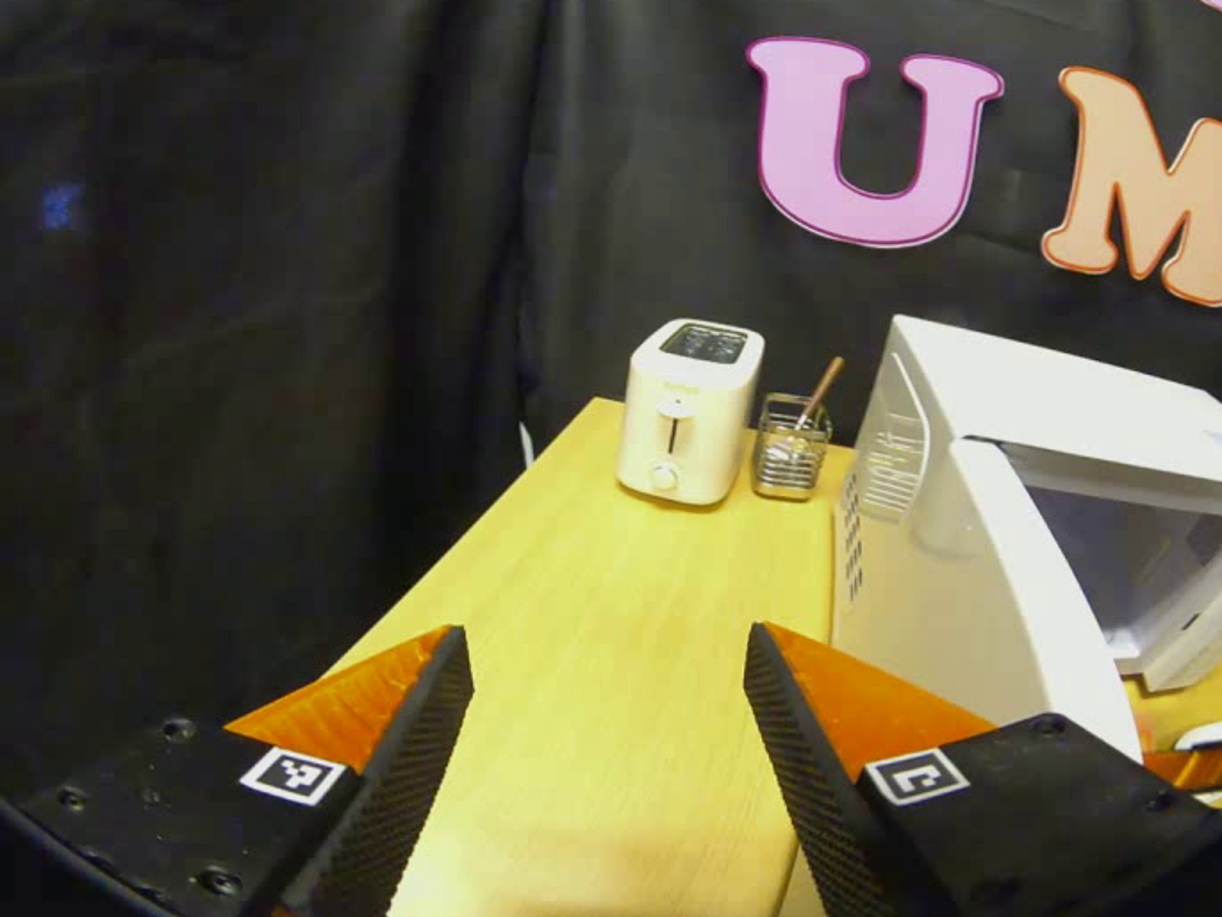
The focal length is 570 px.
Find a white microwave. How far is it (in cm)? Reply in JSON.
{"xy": [982, 562], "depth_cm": 18.9}
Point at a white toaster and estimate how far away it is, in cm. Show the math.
Pixel: (696, 361)
Edge pixels: (625, 399), (748, 421)
Size in pixels = √((748 - 625)² + (421 - 399)²) = 125 px
Physical size ≈ 12.5 cm
Depth = focal length · physical size / size in pixels = 570 · 12.5 / 125 = 57.0 cm
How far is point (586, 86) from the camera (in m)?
0.69
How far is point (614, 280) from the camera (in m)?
0.78
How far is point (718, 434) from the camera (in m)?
0.55
